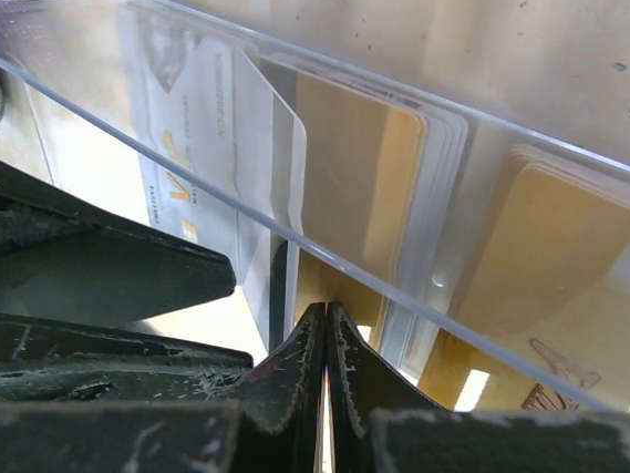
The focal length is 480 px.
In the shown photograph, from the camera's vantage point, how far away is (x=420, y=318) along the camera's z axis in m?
0.128

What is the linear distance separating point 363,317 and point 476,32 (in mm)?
80

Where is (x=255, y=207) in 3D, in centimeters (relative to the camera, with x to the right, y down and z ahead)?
(-1.7, -0.8, 14.0)

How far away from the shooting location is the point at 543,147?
9.9 cm

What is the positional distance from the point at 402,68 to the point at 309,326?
66 millimetres

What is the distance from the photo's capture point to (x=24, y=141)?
289mm

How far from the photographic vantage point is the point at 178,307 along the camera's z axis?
0.148m

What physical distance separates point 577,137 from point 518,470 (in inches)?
3.28

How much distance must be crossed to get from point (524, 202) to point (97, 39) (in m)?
0.135

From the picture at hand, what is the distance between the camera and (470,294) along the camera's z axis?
0.114m

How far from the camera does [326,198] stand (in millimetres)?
128

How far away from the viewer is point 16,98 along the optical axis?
0.882 feet

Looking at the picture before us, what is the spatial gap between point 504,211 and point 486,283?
0.018 meters

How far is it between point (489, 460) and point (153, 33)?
150mm

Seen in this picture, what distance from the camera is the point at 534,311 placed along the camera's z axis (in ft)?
0.347

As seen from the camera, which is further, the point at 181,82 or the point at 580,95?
the point at 181,82

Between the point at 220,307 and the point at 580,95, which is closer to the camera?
the point at 580,95

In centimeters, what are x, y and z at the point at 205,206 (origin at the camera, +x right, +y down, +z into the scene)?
(-3.5, -0.9, 15.5)

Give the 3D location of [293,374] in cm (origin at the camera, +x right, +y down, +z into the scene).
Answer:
(-0.4, 2.6, 8.8)

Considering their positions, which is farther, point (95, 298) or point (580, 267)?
point (95, 298)

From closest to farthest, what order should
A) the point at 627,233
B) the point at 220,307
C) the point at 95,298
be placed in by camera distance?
the point at 627,233, the point at 95,298, the point at 220,307

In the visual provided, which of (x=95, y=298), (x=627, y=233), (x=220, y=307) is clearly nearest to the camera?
(x=627, y=233)

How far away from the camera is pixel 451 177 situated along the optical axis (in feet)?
0.361
